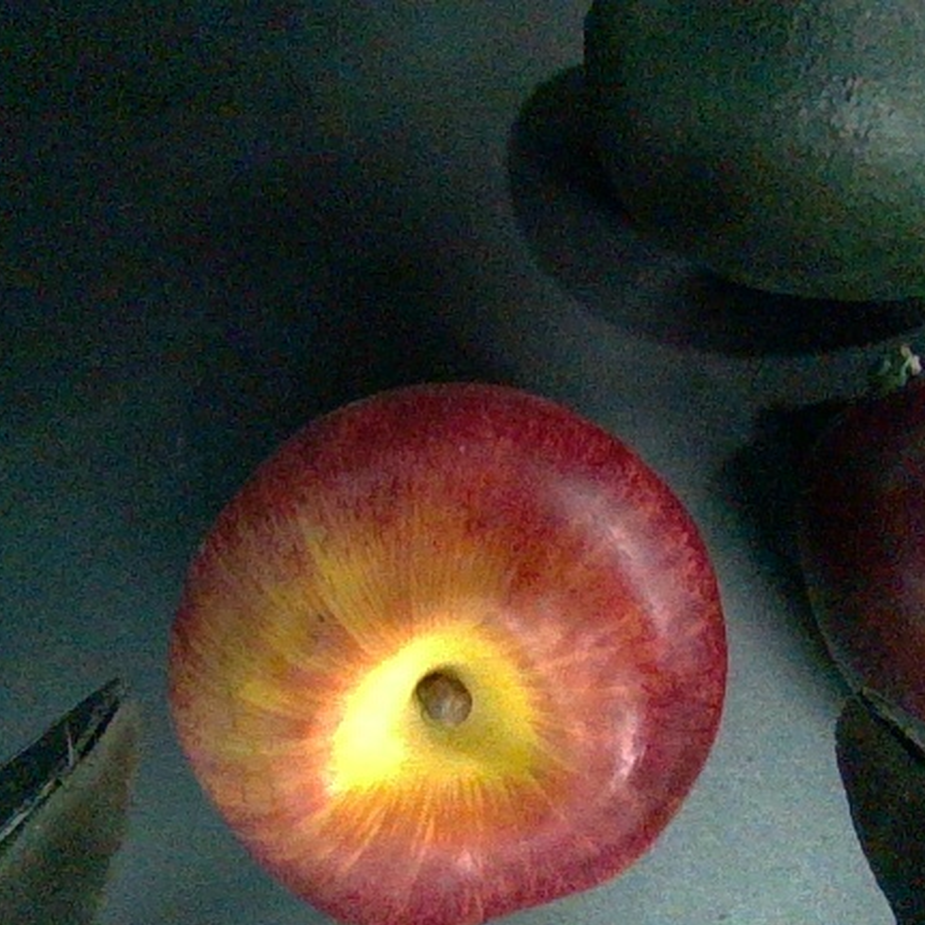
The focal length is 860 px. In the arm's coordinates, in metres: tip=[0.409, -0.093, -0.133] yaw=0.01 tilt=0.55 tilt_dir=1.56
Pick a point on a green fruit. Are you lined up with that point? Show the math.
Green fruit: pixel (846, 129)
Spot straight below the gripper: (481, 711)
Error right in the image: about 0.047 m
Error up in the image: about 0.077 m
Image right, in the arm's axes = (cos(yaw), sin(yaw)) = (cos(0.01), sin(0.01)) = (1.000, 0.010)
Image up, in the arm's axes = (-sin(yaw), cos(yaw)) = (-0.010, 1.000)
Move = error right * image right + error up * image up = 0.047 * (1.000, 0.010) + 0.077 * (-0.010, 1.000) = (0.046, 0.077) m
New position = tip + move = (0.409, -0.093) + (0.046, 0.077) = (0.455, -0.016) m
Distance to move = sqrt(0.046^2 + 0.077^2) = 0.090 m
Lined up (within 0.02 m)? 0.090 >= 0.02, so no
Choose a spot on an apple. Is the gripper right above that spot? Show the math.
Apple: pixel (449, 655)
Spot straight below the gripper: (481, 711)
Error right in the image: about -0.005 m
Error up in the image: about 0.007 m
Image right, in the arm's axes = (cos(yaw), sin(yaw)) = (cos(0.01), sin(0.01)) = (1.000, 0.010)
Image up, in the arm's axes = (-sin(yaw), cos(yaw)) = (-0.010, 1.000)
Move = error right * image right + error up * image up = -0.005 * (1.000, 0.010) + 0.007 * (-0.010, 1.000) = (-0.005, 0.007) m
New position = tip + move = (0.409, -0.093) + (-0.005, 0.007) = (0.404, -0.086) m
Distance to move = sqrt((-0.005)^2 + 0.007^2) = 0.009 m
Lined up (within 0.02 m)? 0.009 < 0.02, so yes
